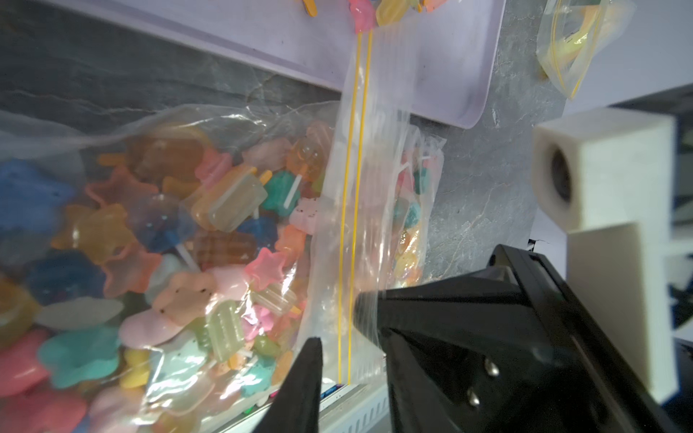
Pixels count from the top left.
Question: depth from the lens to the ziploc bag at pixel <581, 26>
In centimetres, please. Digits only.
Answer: 29.5

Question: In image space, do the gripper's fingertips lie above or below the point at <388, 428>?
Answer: Above.

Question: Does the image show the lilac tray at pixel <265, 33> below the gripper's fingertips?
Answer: Nope.

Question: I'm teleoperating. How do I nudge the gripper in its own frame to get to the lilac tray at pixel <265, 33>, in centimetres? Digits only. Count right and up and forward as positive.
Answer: [-4.0, 10.8, 7.9]

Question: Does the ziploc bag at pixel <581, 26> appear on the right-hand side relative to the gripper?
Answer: Yep.

